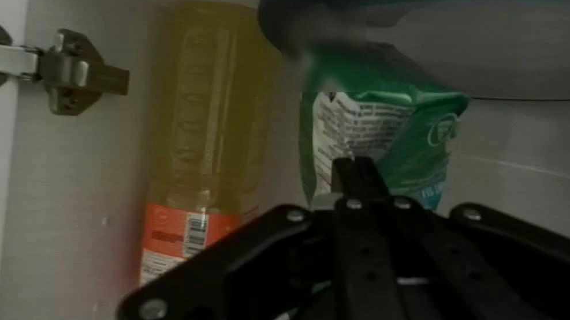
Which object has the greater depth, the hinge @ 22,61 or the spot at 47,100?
The spot at 47,100 is farther.

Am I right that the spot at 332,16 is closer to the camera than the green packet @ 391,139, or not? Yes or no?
no

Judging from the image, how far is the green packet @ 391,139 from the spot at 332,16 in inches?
Roughly 3.1 inches.

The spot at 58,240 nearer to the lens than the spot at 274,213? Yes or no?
no

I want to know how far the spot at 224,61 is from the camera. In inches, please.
Roughly 11.2 inches.

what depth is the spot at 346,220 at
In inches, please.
The camera is 4.7 inches from the spot at 346,220.

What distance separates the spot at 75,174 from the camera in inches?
Approximately 10.5 inches.

